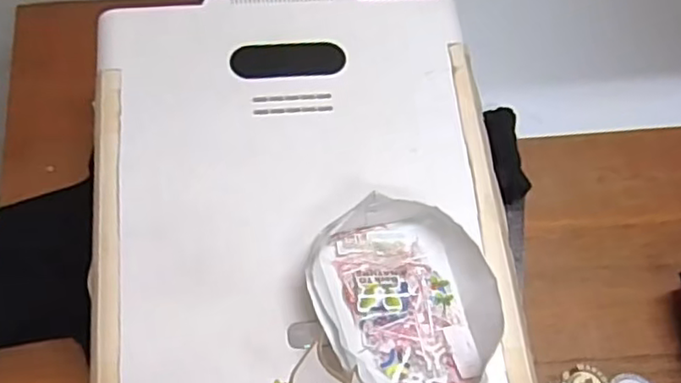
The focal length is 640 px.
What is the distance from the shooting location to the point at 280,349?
1.857 feet

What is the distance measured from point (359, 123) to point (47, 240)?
0.436 m

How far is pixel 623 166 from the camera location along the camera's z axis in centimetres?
87.8

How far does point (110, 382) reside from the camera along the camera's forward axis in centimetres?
54.1

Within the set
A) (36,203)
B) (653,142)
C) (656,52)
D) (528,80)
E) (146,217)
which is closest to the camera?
(146,217)

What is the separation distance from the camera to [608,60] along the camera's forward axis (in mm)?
1038

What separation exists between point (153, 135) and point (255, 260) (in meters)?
0.173

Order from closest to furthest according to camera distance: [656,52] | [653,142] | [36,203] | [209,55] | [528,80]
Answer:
[209,55] < [36,203] < [653,142] < [656,52] < [528,80]

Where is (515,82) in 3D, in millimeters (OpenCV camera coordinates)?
(299, -182, 1126)

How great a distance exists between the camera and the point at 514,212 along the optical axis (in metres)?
0.833

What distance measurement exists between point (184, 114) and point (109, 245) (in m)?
0.160

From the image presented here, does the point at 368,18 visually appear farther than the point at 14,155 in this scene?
No

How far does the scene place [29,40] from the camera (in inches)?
35.74

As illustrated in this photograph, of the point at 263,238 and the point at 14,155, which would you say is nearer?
the point at 263,238

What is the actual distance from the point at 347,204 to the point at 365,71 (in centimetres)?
16.0

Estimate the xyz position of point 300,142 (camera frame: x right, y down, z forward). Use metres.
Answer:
(-0.041, -0.048, 0.660)

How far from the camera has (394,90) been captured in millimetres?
694

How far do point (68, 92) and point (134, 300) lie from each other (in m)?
0.418

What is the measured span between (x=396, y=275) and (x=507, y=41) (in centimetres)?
65.0

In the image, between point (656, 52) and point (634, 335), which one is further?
point (656, 52)

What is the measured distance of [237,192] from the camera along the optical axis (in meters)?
0.635

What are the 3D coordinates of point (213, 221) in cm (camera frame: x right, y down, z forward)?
(-12.4, 3.1, 62.1)

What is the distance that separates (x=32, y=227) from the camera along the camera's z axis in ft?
2.619
